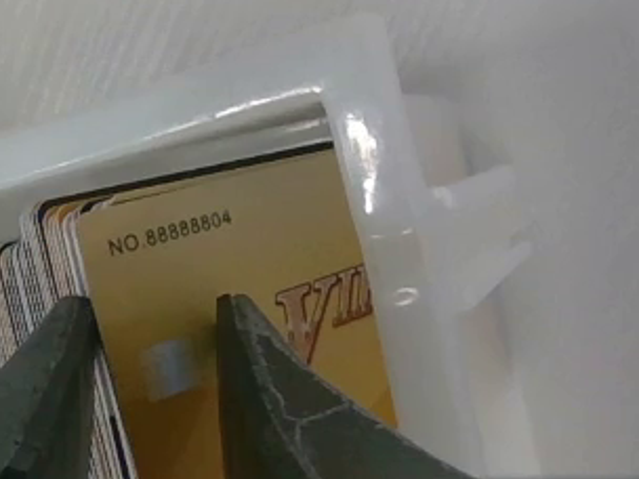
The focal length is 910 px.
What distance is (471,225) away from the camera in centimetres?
18.0

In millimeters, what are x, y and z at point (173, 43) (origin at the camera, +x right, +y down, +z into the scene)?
(-37, -49, 224)

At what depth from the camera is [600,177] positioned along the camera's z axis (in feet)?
0.63

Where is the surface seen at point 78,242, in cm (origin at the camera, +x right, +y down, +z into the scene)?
(-3.7, 0.0, 13.4)

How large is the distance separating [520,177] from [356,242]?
0.189 ft

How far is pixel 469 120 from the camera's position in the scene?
0.20 metres

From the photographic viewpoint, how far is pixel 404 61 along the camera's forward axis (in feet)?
0.67

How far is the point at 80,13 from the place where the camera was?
0.23 meters

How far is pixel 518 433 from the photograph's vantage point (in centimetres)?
20.6

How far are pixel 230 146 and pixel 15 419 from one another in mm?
80

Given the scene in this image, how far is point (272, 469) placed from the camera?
83 mm

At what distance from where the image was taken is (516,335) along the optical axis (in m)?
0.20

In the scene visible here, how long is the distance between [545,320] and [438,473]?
4.93 inches

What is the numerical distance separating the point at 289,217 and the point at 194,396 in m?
0.03

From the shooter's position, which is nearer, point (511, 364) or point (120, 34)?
point (511, 364)

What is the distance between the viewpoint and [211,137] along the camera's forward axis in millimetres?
160

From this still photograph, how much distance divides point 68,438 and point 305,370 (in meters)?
0.03

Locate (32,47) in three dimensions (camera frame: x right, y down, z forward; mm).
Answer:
(-79, -53, 240)

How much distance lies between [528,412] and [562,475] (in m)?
0.01
